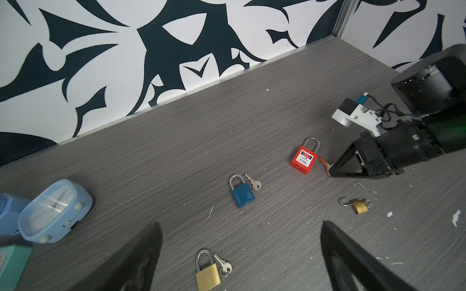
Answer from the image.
**If we moved the red padlock seen at <303, 161> instead of the camera, which way sideways would it need to go to be horizontally centred in the photo?**
left

**Toward the large brass padlock seen at <207, 277>: must the red padlock seen at <303, 161> shift left or right in the frame?**
left

**Will moving the gripper forward by 0.3 m undershoot the blue padlock seen at <243, 195> at the fingertips? Answer yes or no.**
no

**Will moving the gripper forward by 0.16 m overshoot the large brass padlock seen at <207, 277> at the fingertips? Answer yes or no.**
yes

**What camera-frame translation would place the red padlock seen at <303, 161> exactly where the blue padlock seen at <243, 195> is (left/right, up/down, forward/back)? (Unit: m)**
0.129 to the left, 0.060 down, 0.028 back

